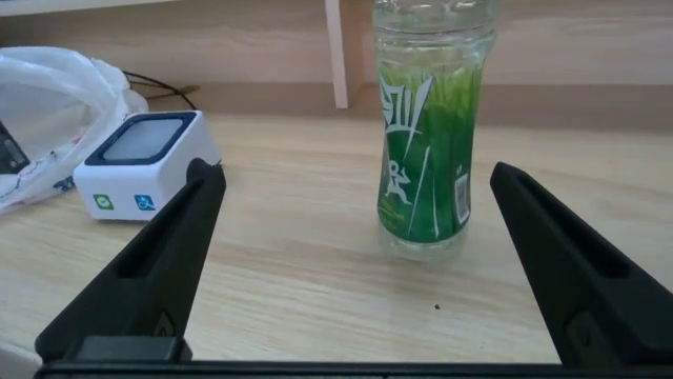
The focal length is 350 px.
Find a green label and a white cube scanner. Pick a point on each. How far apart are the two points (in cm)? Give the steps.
Green label: pixel (429, 126), depth: about 20.3 cm
White cube scanner: pixel (140, 163), depth: about 31.5 cm
Gap in the image plane: about 23.5 cm
Depth gap = 31.5 - 20.3 = 11.2 cm
Distance = sqrt(gap in the image plane^2 + depth gap^2) = sqrt(23.5^2 + 11.2^2) = 26.0 cm
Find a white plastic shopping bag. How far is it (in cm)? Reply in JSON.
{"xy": [47, 116], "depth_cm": 53.5}
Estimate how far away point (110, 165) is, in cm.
31.9
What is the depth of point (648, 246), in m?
0.25
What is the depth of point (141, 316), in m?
0.07
